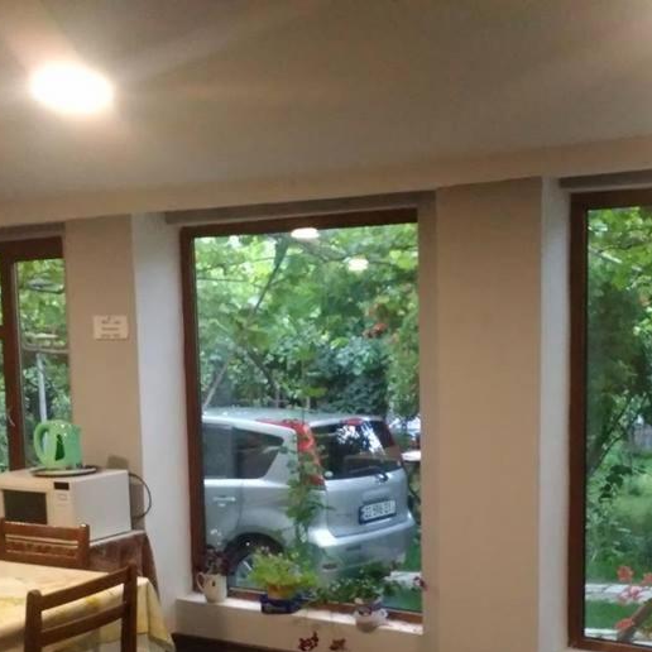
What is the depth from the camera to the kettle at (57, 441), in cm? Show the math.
Edge pixels: (33, 443), (81, 443)
Actual span parallel to the image plane ≈ 23.5 cm
Span in pixels = 81 − 33 = 48 px
Focal length ≈ 990 px
Distance = focal length × actual span / span in pixels = 990 × 23.5 / 48 = 484.7 cm
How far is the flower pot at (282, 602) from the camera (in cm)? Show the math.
Edge pixels: (259, 602), (306, 602)
Actual span parallel to the image plane ≈ 22.7 cm
Span in pixels = 306 − 259 = 47 px
Distance = focal length × actual span / span in pixels = 990 × 22.7 / 47 = 478.1 cm
